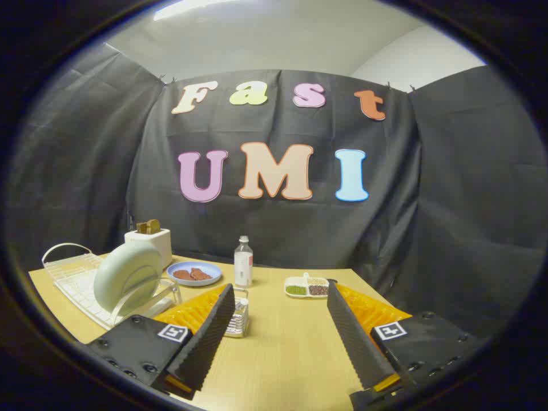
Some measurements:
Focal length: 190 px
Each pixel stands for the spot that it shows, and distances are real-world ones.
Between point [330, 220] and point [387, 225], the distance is 31.2 centimeters.
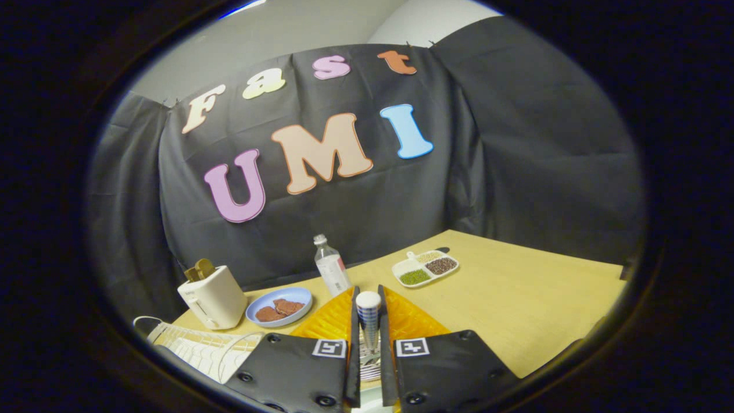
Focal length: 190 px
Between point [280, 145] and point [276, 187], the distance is 20.9 centimeters.
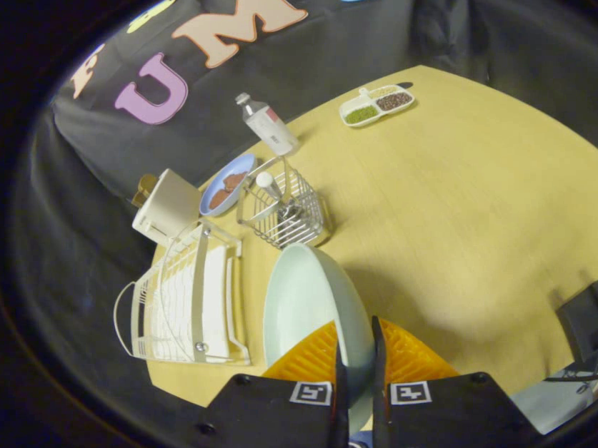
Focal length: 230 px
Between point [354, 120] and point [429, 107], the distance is 14.9 centimeters.
